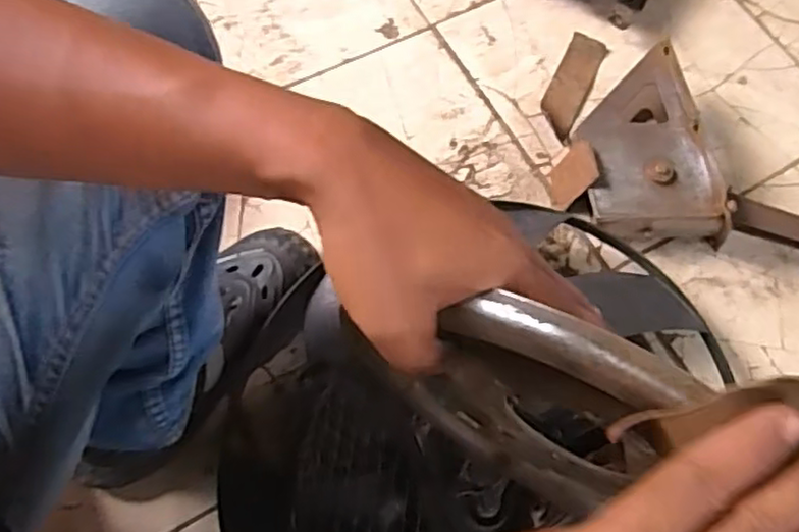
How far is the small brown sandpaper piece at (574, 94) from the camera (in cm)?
88.8
